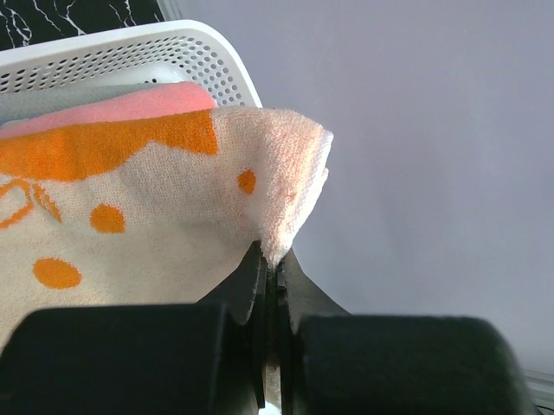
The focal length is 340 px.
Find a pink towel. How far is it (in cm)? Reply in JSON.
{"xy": [183, 97], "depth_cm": 34.1}
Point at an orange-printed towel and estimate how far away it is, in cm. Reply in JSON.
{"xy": [139, 211], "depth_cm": 16.0}
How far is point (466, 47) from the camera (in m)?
0.34
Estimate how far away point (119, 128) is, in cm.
15.5
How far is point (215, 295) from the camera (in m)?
0.09
